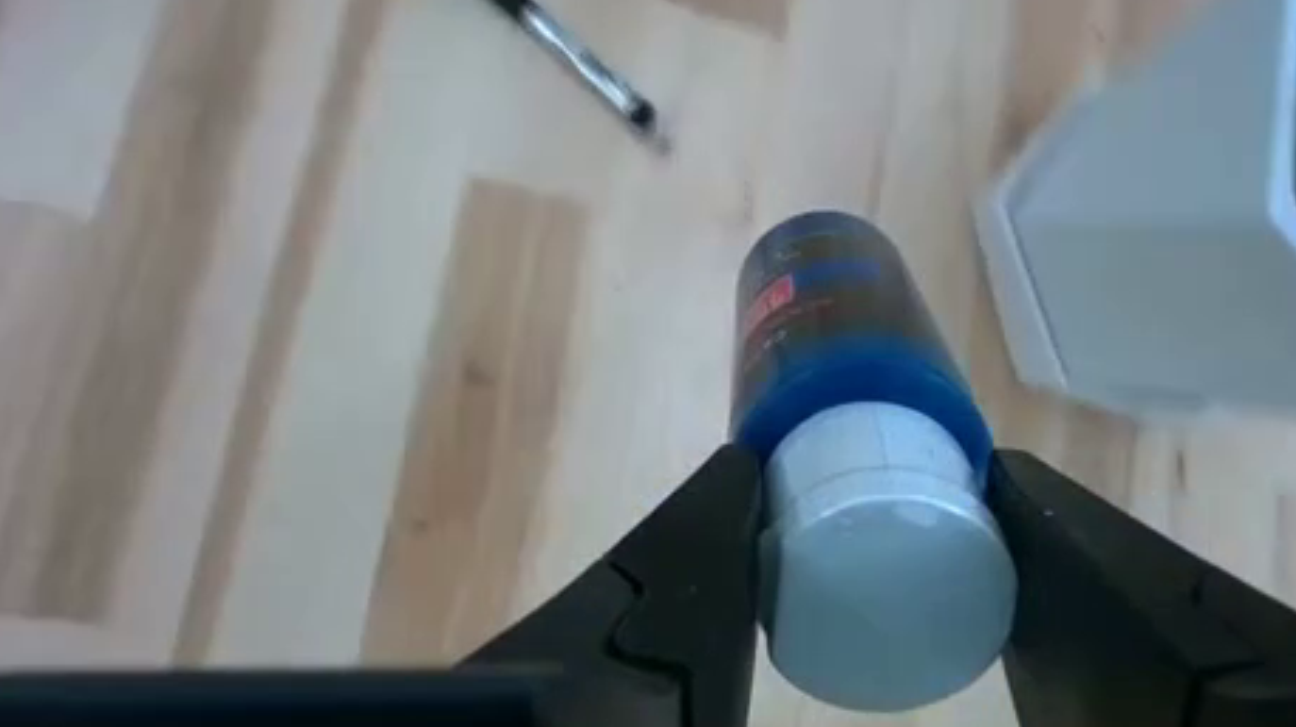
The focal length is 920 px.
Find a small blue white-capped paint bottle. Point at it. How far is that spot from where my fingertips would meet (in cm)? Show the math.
Where the fingertips would meet: pixel (878, 485), depth ≈ 10.9 cm
Small blue white-capped paint bottle: pixel (887, 570), depth ≈ 8.9 cm
Ahead = object depth - fingertip depth = 8.9 - 10.9 = -2.0 cm
Right of the fingertips ≈ -0.1 cm
Down from the fingertips ≈ 0.5 cm
Total distance = √(ahead² + right² + down²) = √((-2.0)² + (-0.1)² + 0.5²) = 2.1 cm
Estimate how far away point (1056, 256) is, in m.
0.294
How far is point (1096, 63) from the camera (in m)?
0.369
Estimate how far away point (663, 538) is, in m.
0.079
